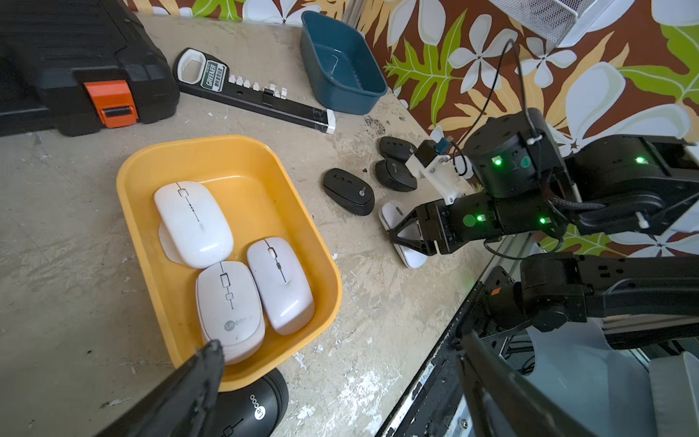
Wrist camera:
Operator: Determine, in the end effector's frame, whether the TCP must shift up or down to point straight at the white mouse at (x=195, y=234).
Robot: down
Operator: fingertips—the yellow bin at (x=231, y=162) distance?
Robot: 0.311 m
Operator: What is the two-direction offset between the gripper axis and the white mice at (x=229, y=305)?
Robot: 0.120 m left, 0.102 m down
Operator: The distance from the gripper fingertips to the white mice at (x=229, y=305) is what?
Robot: 0.198 m
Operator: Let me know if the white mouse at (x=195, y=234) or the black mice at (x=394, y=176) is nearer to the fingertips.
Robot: the white mouse
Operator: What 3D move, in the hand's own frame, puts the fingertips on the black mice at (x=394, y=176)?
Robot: 0.090 m right, 0.063 m down, 0.383 m forward
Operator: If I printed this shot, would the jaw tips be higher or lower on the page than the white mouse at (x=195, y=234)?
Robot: lower
